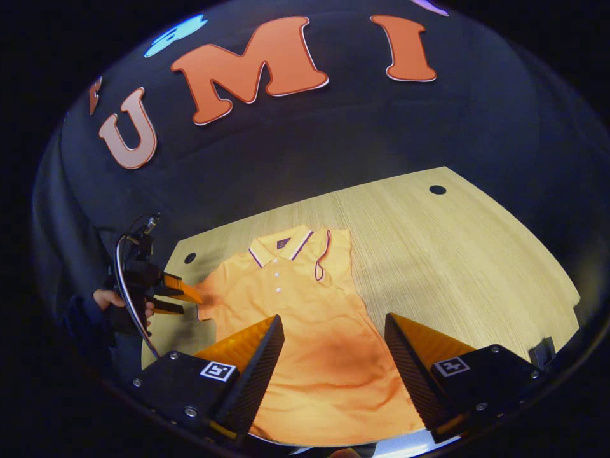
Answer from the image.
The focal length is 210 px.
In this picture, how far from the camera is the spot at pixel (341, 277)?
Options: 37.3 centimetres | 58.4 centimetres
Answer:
37.3 centimetres
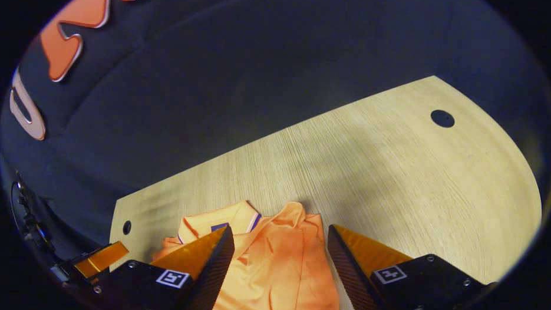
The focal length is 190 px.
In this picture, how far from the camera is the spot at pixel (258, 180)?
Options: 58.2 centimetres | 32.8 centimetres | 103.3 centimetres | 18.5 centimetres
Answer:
32.8 centimetres
